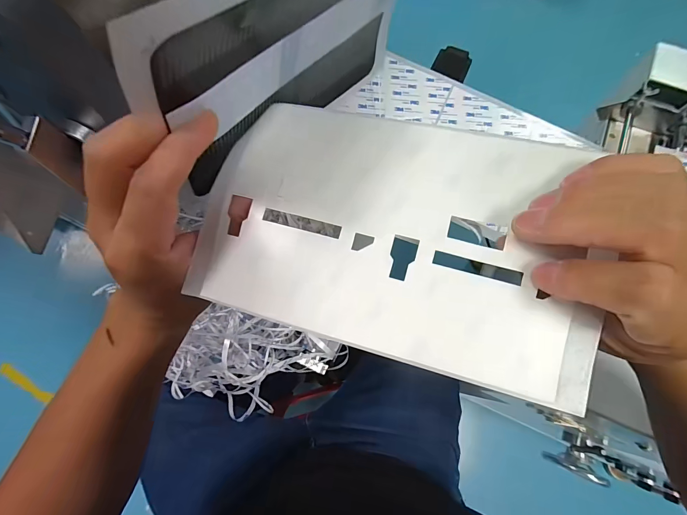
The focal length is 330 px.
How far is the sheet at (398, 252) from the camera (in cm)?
17.4
